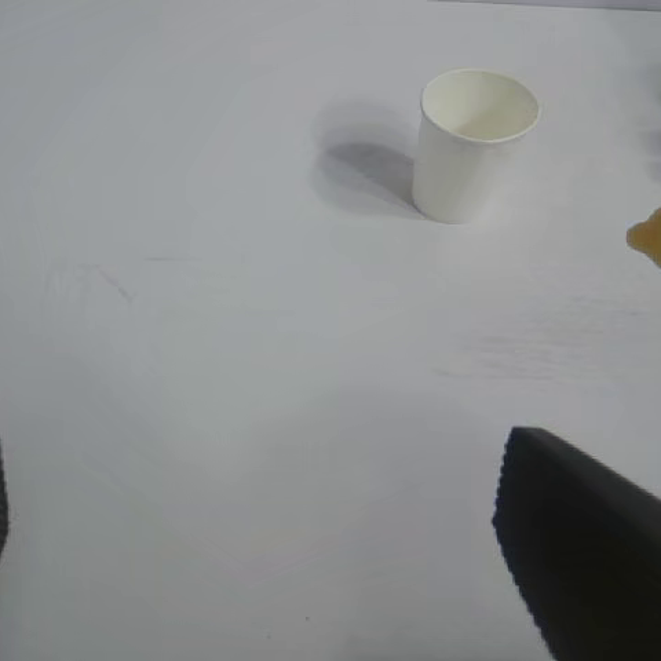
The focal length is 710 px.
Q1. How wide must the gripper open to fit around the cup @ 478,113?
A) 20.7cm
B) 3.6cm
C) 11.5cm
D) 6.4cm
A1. D) 6.4cm

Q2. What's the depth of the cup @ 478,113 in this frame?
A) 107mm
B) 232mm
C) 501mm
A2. C) 501mm

